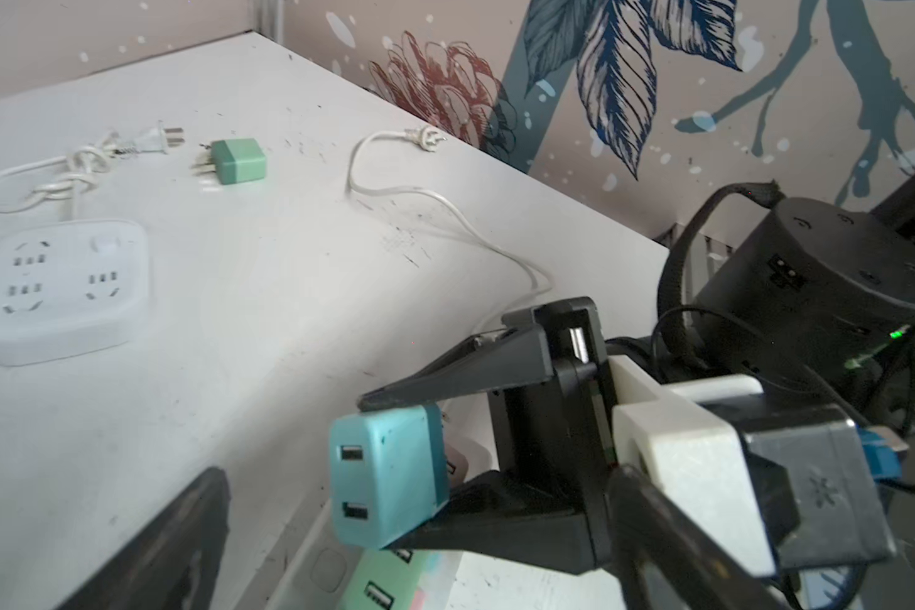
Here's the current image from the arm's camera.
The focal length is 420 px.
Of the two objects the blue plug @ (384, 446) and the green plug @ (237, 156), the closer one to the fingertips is the blue plug.
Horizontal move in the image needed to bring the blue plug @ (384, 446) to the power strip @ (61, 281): left.
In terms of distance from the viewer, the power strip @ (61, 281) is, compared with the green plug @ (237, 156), closer.
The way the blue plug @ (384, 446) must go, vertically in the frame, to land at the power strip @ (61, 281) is up.
